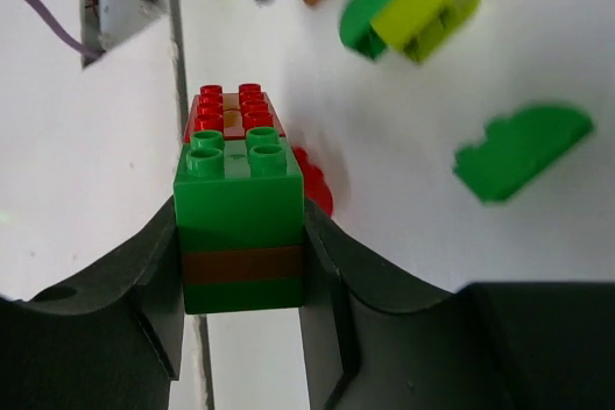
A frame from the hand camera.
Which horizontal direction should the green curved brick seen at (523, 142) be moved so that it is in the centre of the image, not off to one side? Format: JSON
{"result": "left"}
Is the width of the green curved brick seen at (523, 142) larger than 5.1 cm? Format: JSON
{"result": false}
